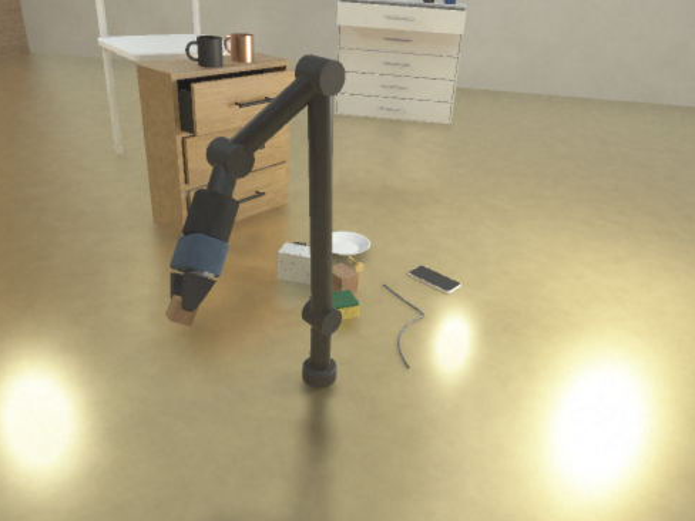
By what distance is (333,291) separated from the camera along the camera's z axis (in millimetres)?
1488

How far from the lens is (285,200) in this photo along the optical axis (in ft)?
6.496

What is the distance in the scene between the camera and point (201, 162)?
5.400 ft

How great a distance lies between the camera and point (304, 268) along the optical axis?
1511 mm

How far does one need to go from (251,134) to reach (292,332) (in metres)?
0.577

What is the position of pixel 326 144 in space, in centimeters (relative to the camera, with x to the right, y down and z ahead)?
(-3.4, -19.1, 93.0)

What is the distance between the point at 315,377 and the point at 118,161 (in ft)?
5.065

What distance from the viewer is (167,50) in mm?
1969

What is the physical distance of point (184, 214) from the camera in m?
1.680

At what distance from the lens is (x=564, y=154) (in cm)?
271.0

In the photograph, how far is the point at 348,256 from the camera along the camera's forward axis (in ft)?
5.381

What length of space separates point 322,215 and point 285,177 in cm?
98.2

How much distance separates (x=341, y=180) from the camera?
223.7 cm

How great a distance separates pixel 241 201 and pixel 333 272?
1.554 ft

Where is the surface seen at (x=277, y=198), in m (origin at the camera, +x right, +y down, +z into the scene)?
(-0.242, -0.213, 1.944)

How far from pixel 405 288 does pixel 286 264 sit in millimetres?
325

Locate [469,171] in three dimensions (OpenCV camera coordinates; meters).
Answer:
(0.522, -0.382, 2.413)
